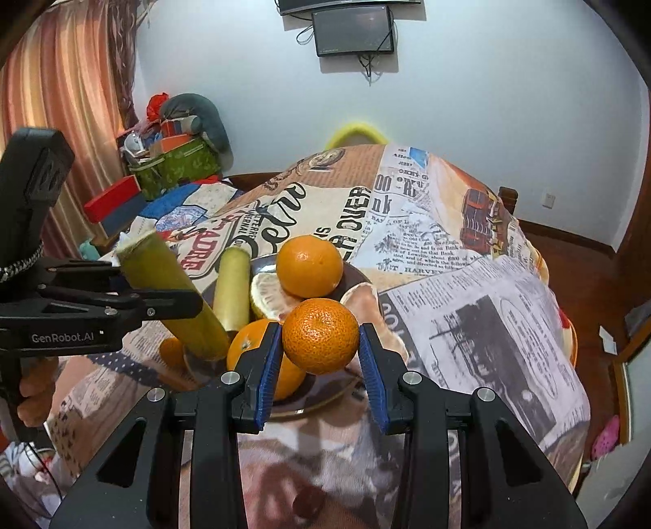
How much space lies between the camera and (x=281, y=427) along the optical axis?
16.2 centimetres

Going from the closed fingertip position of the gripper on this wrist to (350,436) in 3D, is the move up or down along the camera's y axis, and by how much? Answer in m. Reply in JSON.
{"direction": "down", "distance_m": 0.083}

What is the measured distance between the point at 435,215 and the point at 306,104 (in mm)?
1194

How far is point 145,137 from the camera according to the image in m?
1.296

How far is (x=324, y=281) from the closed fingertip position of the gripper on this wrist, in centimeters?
10.6

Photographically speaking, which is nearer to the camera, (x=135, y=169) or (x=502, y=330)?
(x=502, y=330)

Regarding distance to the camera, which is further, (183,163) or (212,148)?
(212,148)

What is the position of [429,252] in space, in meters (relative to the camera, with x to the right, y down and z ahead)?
(0.149, -0.024, 0.316)

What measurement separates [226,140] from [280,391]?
5.509ft

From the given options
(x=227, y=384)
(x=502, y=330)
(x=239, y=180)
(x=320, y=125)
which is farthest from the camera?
(x=320, y=125)

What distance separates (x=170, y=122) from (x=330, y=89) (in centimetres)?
103.4

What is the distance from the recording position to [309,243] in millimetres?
242

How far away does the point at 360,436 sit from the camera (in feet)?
0.497

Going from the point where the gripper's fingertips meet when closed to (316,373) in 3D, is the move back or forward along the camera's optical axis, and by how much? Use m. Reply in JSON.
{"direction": "back", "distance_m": 0.023}

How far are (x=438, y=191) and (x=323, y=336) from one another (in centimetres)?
46.6

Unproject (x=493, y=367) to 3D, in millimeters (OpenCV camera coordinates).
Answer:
(162, 90, 180)

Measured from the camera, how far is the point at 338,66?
3.284 feet

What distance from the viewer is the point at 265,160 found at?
4.978ft

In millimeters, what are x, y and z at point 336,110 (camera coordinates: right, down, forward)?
(99, -876, 1185)

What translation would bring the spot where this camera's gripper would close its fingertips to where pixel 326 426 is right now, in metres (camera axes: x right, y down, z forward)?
(0.005, 0.079, 0.031)

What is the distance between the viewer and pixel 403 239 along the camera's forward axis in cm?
34.3

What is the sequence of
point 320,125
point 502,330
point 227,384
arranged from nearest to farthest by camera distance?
1. point 227,384
2. point 502,330
3. point 320,125

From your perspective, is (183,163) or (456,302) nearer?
(456,302)

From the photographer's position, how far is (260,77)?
1.135m

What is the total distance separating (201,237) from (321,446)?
338mm

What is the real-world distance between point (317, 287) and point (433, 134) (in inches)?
51.05

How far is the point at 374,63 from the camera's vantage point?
0.936 meters
